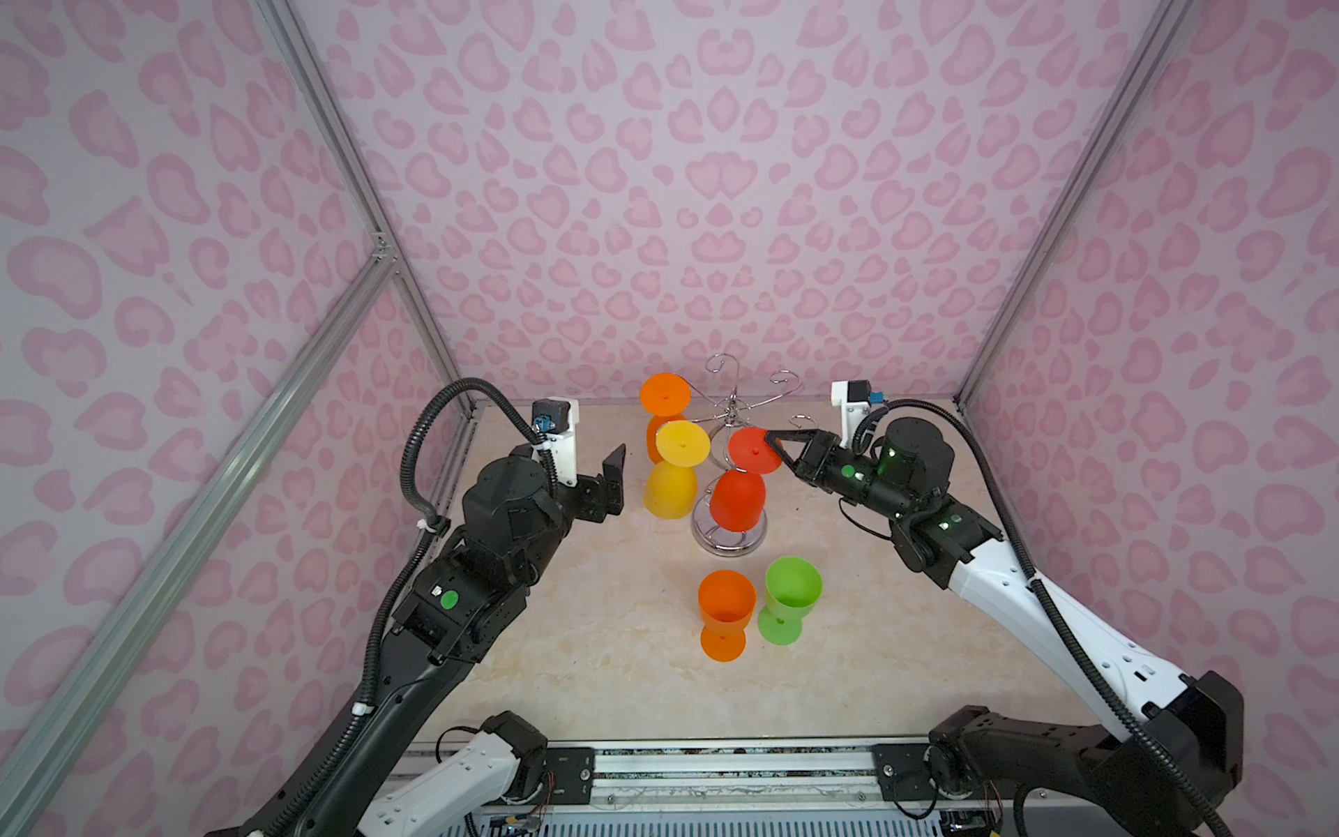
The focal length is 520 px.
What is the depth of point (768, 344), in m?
1.15
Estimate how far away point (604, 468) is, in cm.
57.1
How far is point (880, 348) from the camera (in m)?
1.16
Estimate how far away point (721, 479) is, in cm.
78.6
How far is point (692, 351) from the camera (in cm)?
116.3
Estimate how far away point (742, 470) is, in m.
0.68
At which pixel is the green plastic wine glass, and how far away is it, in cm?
(793, 584), 82.4 cm
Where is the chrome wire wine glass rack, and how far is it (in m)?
(719, 418), 0.766 m
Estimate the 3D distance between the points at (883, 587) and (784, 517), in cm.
21.8
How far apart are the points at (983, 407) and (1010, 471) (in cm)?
17.4
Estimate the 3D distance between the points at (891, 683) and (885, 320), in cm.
70.7
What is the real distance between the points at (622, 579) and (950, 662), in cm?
56.8
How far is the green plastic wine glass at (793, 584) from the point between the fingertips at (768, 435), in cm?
26.4
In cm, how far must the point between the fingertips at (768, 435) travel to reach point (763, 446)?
1.9
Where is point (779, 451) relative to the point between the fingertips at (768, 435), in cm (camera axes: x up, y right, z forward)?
-2.2, 1.0, -2.3
